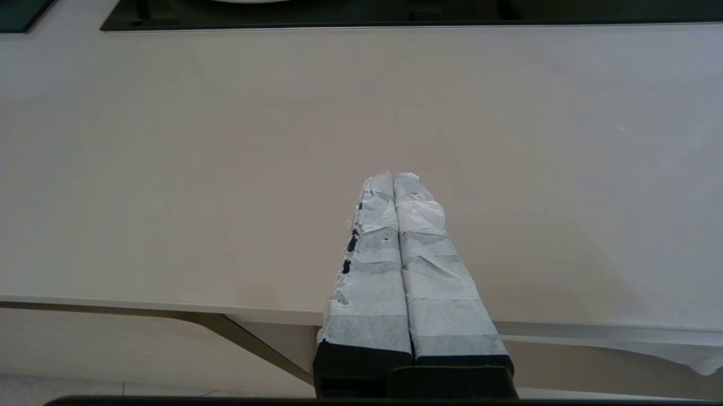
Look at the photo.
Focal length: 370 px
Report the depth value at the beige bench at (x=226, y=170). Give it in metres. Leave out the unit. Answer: 0.282
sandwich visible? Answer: No
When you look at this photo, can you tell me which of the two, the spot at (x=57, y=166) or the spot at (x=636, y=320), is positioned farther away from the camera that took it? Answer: spot at (x=57, y=166)
